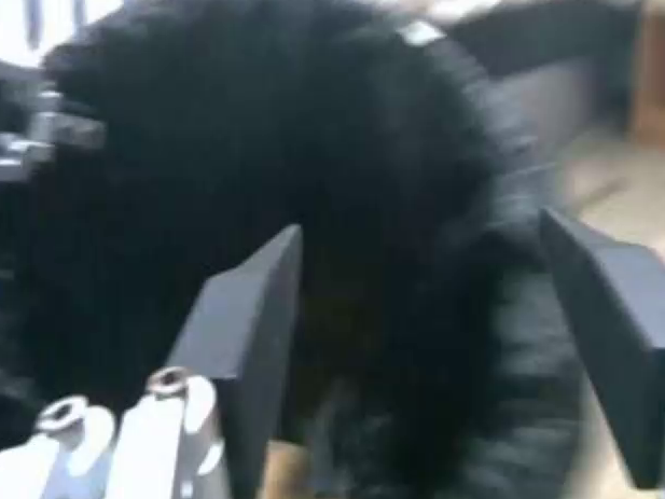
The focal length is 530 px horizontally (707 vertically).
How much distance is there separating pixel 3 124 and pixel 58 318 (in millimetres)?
81

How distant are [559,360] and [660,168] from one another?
121.1cm

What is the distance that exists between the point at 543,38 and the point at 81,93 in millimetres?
1105

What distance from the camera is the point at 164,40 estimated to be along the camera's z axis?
279 millimetres

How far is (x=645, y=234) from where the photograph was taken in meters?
0.942

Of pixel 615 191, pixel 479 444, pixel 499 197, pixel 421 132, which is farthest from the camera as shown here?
pixel 615 191

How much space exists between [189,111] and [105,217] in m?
0.060

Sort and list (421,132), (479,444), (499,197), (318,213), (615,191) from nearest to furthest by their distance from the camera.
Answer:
(479,444) < (499,197) < (421,132) < (318,213) < (615,191)

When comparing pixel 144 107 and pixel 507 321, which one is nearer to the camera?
pixel 507 321

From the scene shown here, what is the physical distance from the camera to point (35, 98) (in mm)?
236

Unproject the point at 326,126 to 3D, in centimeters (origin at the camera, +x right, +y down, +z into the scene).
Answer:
(-0.3, -5.3, 30.2)

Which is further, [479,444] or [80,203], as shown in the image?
[80,203]

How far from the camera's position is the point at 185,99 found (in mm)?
293

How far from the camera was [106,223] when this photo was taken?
0.943 feet

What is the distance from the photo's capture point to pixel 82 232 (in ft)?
0.908

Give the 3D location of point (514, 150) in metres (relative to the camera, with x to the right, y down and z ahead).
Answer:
(0.080, -0.033, 0.225)

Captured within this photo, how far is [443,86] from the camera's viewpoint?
252mm

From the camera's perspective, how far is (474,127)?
23.8 cm

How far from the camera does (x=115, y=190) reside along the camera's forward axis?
0.286 m

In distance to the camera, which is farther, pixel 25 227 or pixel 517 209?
pixel 25 227

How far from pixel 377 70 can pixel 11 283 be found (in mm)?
190

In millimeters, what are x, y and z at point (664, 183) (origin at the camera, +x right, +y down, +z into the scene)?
(736, -107, 1103)

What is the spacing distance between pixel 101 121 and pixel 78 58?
25 mm
